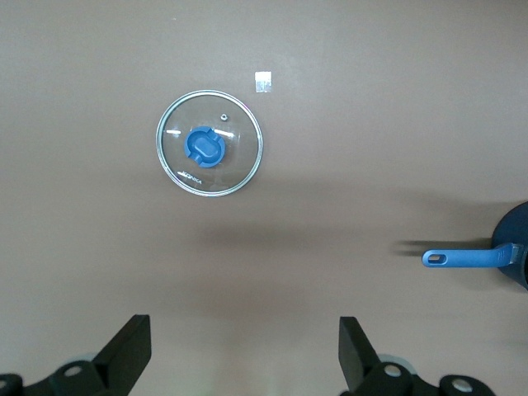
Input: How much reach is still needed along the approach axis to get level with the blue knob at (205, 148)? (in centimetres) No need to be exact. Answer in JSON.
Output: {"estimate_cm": 32}
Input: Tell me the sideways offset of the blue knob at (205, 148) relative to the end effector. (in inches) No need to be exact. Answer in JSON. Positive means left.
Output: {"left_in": 3}
